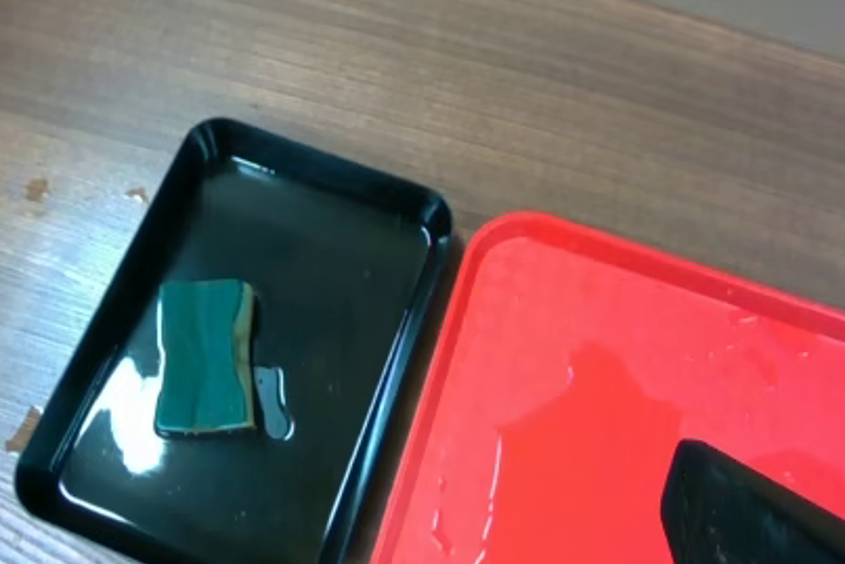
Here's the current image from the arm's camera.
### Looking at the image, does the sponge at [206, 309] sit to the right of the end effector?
no

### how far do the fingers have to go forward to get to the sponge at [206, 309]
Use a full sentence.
The axial distance from the jaws to the sponge at [206, 309] is 0.291m.

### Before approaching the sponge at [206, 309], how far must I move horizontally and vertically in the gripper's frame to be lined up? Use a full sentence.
The sideways and vertical offset from the gripper's axis to the sponge at [206, 309] is 0.074m left and 0.154m down.

